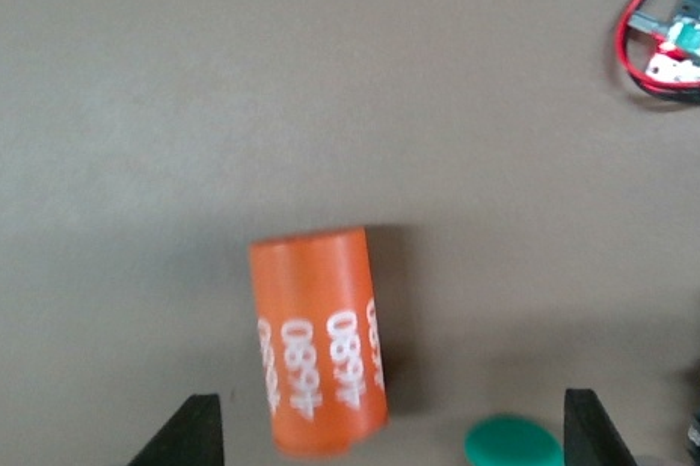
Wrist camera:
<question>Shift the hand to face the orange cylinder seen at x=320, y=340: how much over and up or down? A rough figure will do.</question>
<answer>left 3 cm / up 0 cm</answer>
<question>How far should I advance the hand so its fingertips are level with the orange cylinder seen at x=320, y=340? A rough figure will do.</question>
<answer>5 cm</answer>
